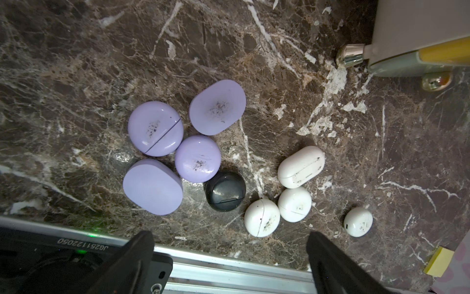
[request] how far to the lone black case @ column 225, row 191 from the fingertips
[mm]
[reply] 92 mm away.
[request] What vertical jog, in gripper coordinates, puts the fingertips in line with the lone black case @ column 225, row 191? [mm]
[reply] Move the gripper 39 mm down.
